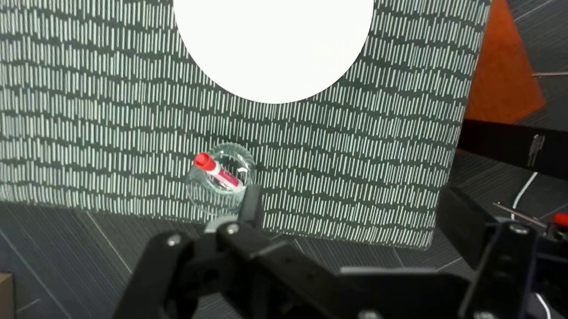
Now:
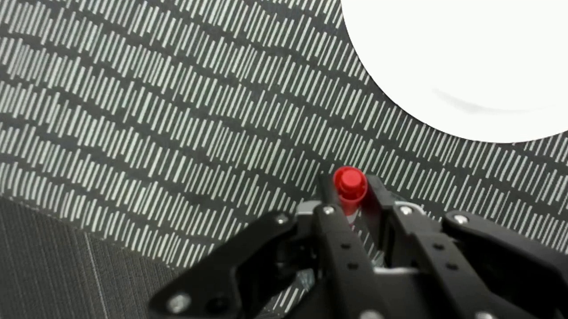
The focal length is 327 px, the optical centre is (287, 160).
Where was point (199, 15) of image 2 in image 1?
[103, 70]
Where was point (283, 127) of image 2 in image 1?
[176, 123]
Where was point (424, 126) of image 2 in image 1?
[254, 102]
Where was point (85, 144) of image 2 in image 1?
[66, 163]
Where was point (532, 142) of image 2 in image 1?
[316, 95]
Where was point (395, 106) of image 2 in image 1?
[235, 94]
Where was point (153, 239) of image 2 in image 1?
[124, 204]
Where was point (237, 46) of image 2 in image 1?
[132, 83]
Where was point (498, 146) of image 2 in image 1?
[299, 102]
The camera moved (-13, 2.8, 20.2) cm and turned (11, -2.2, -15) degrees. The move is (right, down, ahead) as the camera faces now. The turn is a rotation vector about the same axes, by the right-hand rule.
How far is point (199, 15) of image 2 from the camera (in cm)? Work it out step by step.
Match in image 1: (103, 70)
Lens distortion: small
Without the rotation = (103, 70) rotated by (-11, 2.2, 15) degrees = (146, 96)
Parallax in y = 96 − 15 = 81 px
Pixels from centre = 96 − 160 = -64 px
Depth = (focal length × move down − pixels from centre × move ahead) / parallax = (327 × 2.8 − (-64) × 20.2) / 81 = (915.6 − (-1292.8)) / 81 = 2208.4 / 81 = 27.3 cm
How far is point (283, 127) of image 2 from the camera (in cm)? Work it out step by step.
Match in image 1: (176, 123)
Lens distortion: small
Without the rotation = (176, 123) rotated by (-11, 2.2, 15) degrees = (196, 160)
Parallax in x = 196 − 283 = -87 px
Pixels from centre = 196 − 287 = -91 px
Depth = (focal length × move right − pixels from centre × move ahead) / parallax = (327 × (-13) − (-91) × 20.2) / (-87) = (-4251 − (-1838.2)) / (-87) = -2412.8 / (-87) = 27.7 cm
